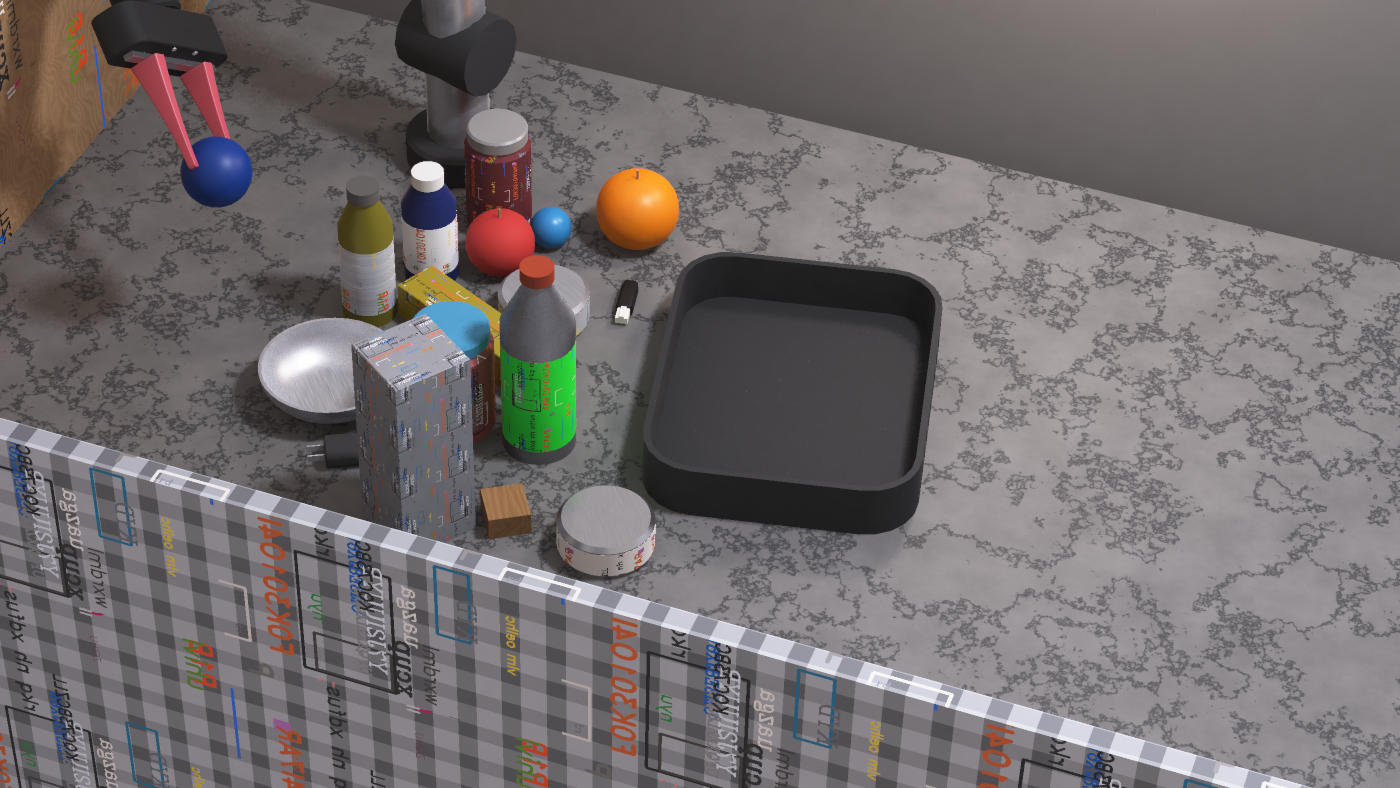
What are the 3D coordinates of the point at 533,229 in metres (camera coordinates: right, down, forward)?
(-0.158, -0.156, 3.046)

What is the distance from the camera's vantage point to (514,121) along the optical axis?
3.02 meters

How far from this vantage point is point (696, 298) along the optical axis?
2999mm

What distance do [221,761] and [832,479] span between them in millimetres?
630

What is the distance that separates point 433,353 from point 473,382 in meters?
0.15

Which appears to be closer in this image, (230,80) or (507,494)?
(507,494)

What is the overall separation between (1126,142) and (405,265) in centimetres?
73.1

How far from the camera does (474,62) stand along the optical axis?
119.49 inches

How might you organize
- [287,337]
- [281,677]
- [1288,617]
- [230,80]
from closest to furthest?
1. [281,677]
2. [1288,617]
3. [287,337]
4. [230,80]

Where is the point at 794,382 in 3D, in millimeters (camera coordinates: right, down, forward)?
(86, -10, 2925)

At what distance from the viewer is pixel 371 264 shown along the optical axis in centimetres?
292.2

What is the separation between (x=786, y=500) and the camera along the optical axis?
9.080 feet

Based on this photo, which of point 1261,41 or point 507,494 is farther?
point 1261,41

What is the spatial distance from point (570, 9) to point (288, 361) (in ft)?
1.98

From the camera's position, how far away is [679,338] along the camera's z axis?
116.80 inches

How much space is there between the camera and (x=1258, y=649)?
2.69 meters

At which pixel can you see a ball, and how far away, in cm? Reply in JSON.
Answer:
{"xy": [551, 227], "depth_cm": 303.8}

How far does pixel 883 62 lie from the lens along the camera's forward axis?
3223 mm
